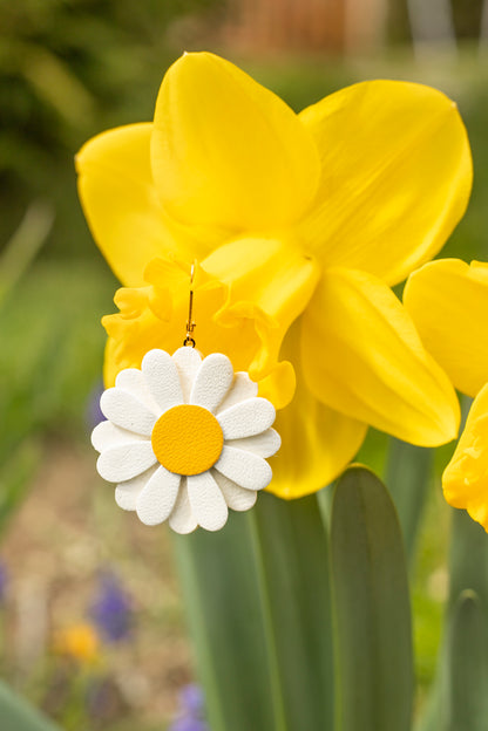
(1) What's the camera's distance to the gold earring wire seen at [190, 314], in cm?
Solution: Roughly 23.0 cm.
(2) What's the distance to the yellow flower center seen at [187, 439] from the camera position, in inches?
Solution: Somewhere near 8.8 in.
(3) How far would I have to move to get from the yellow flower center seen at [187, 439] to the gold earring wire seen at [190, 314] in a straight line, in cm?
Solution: Estimated: 2.5 cm.
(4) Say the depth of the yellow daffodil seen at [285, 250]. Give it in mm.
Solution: 241 mm.
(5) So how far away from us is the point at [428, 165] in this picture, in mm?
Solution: Roughly 232 mm from the viewpoint.
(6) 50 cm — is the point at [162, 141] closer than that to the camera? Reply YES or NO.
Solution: YES.
